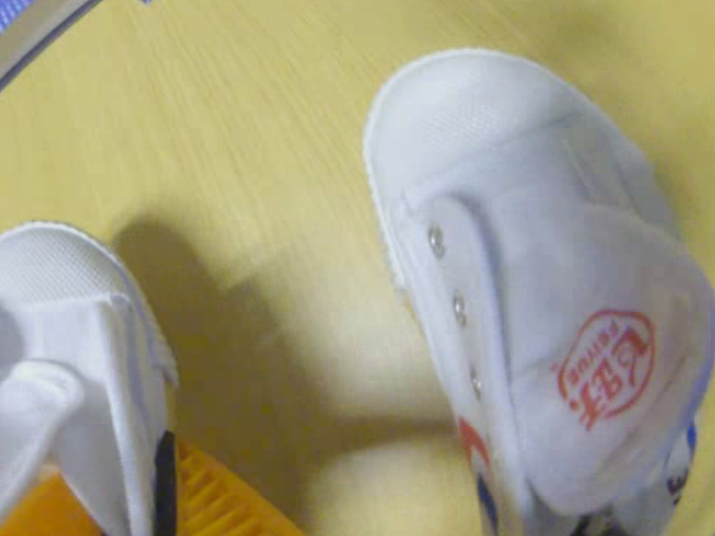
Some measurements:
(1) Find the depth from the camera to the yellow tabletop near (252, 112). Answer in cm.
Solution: About 20 centimetres.
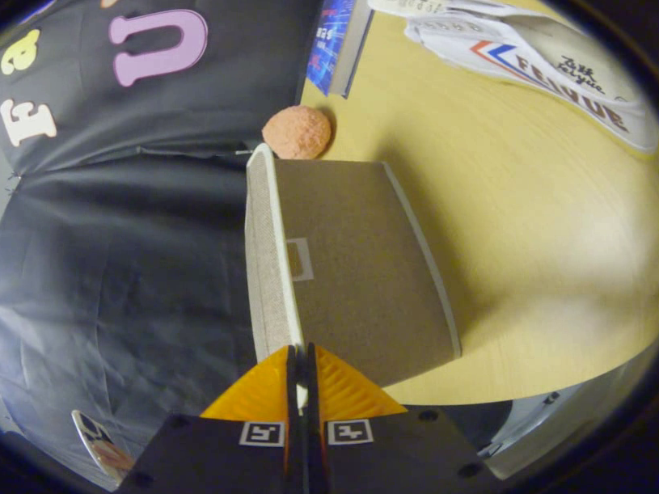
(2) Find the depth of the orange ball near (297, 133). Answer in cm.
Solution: About 44 centimetres.
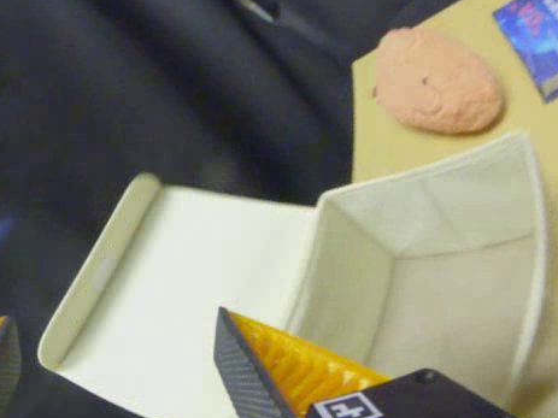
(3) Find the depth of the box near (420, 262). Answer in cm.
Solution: About 40 centimetres.
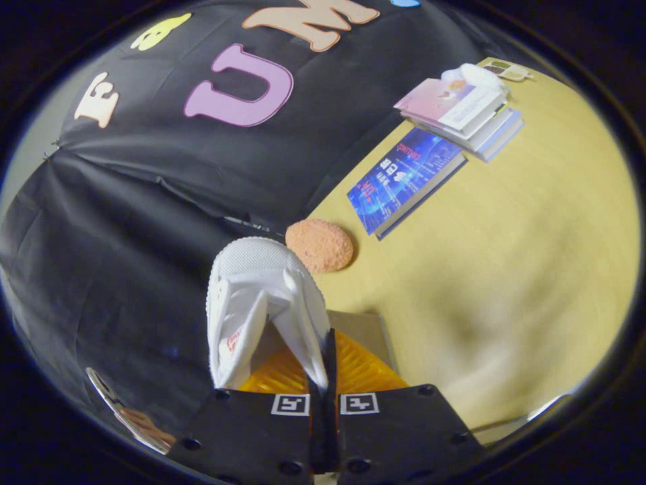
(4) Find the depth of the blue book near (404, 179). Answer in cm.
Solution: About 41 centimetres.
